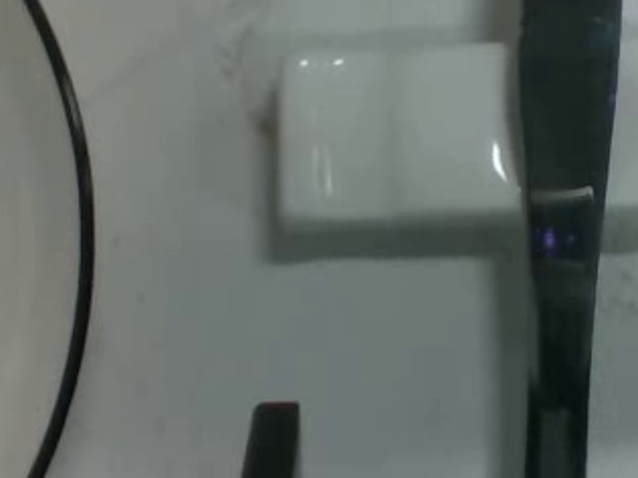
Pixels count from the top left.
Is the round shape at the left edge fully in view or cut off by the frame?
Cut off by the frame

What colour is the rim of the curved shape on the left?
Black

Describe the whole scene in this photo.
A blurry close-up shows a pale surface with a glossy white rectangular object on it and a long, shiny dark object running down the right side. Part of a pale round shape with a thin black rim shows at the left edge. A small dark piece pokes in from the bottom.

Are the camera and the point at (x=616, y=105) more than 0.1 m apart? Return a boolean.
true

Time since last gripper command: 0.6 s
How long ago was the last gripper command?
0.6 s

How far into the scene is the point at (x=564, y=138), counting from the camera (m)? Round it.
0.21 m

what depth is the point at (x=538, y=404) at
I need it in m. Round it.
0.22 m

